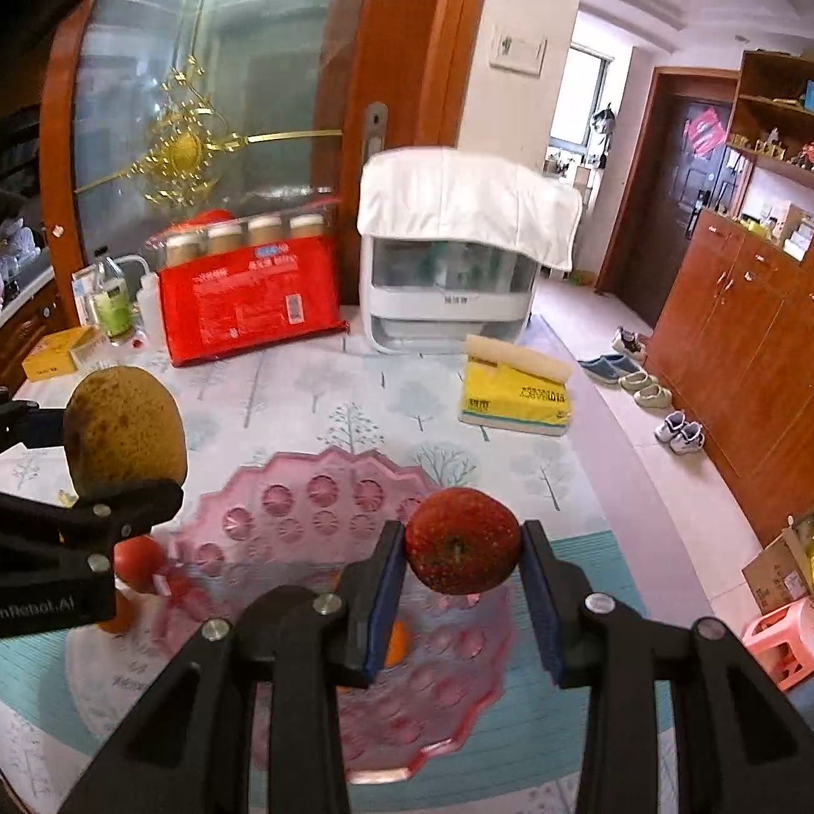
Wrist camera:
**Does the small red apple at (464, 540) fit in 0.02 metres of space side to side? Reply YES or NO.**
NO.

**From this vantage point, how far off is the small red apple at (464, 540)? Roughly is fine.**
About 0.10 metres from the camera.

